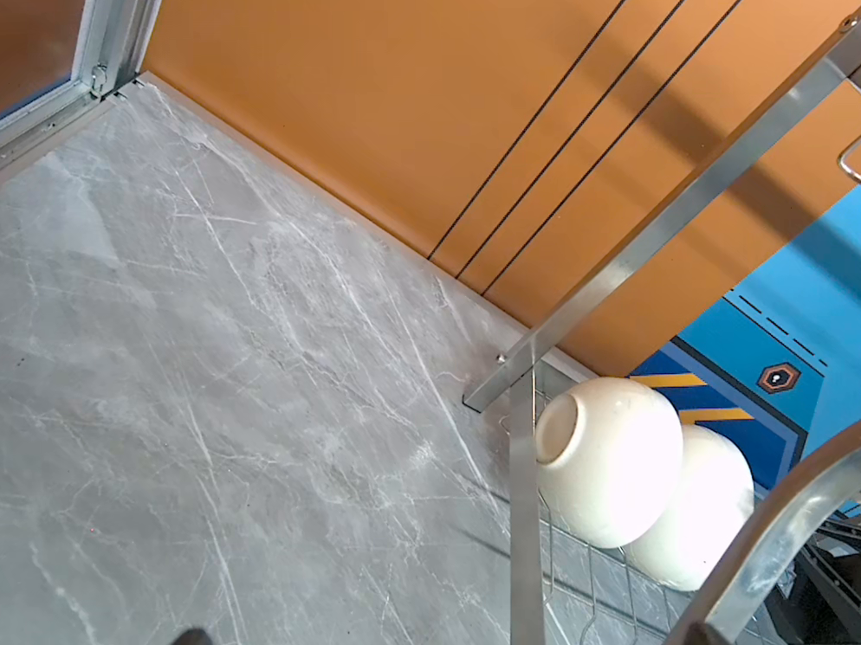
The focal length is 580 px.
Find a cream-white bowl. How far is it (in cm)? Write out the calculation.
Position in the image: (605, 432)
Edges: (538, 462), (681, 462)
Size in the image = 681 - 538 = 143 px
Physical size: about 9.1 cm
Depth = focal length * physical size / size in the image = 580 * 9.1 / 143 = 36.9 cm
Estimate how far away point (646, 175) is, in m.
0.551
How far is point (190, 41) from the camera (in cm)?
52.2
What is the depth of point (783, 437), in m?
0.731
